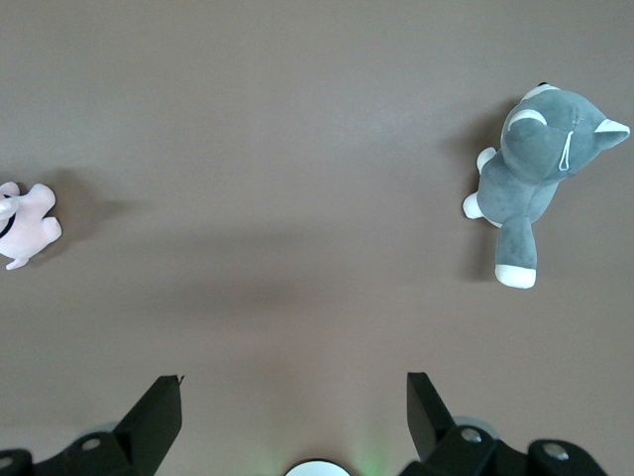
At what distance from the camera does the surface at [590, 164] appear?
59.4 cm

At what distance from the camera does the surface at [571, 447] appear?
9.5 cm

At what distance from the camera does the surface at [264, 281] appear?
64.6 cm

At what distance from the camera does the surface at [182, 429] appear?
70.4 cm

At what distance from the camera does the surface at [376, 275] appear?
63.8 cm

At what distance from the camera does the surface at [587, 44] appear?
56.2 cm

